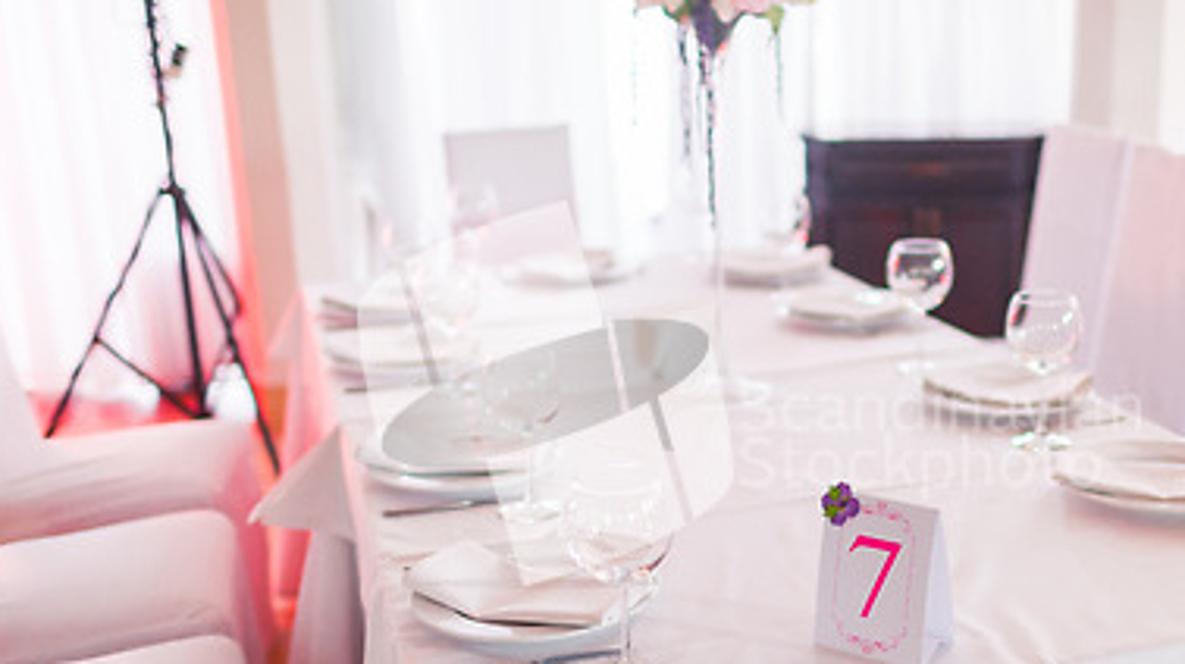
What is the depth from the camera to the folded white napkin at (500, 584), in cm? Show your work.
Opposite edges: (415, 563), (603, 619)
Physical size across the view ≈ 17.5 cm
Apparent size = √((603 - 415)² + (619 - 563)²) = 196 px
Focal length ≈ 1410 px
Distance = focal length × physical size / apparent size = 1410 × 17.5 / 196 = 125.9 cm
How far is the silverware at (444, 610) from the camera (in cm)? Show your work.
Opposite edges: (413, 600), (600, 623)
Physical size across the view ≈ 16.1 cm
Apparent size = √((600 - 413)² + (623 - 600)²) = 188 px
Distance = focal length × physical size / apparent size = 1410 × 16.1 / 188 = 120.8 cm
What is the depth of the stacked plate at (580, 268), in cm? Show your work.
Opposite edges: (504, 271), (640, 265)
Physical size across the view ≈ 27.7 cm
Apparent size = √((640 - 504)² + (271 - 265)²) = 136 px
Distance = focal length × physical size / apparent size = 1410 × 27.7 / 136 = 287.2 cm
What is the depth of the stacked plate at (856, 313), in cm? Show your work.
Opposite edges: (779, 311), (914, 311)
Physical size across the view ≈ 22.9 cm
Apparent size = 914 - 779 = 135 px
Distance = focal length × physical size / apparent size = 1410 × 22.9 / 135 = 239.2 cm
